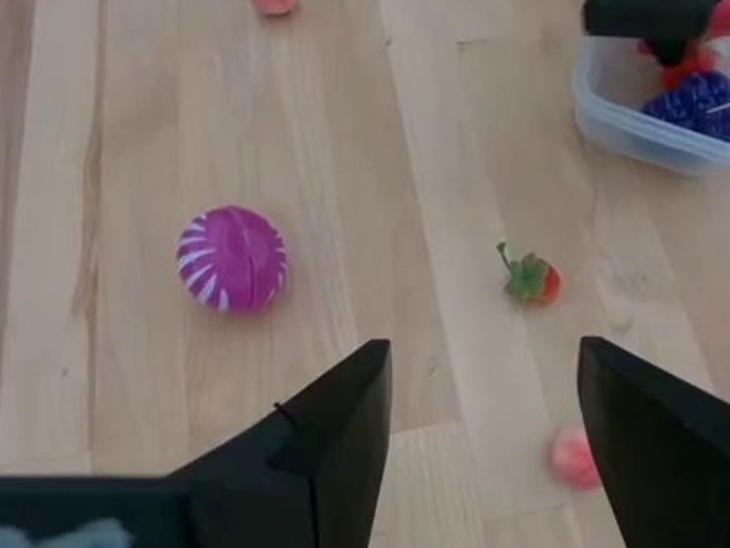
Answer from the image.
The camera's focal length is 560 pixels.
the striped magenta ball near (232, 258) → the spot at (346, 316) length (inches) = 2.7
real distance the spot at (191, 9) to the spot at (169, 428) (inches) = 11.1
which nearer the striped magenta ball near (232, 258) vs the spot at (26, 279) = striped magenta ball near (232, 258)
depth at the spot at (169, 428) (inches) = 11.7
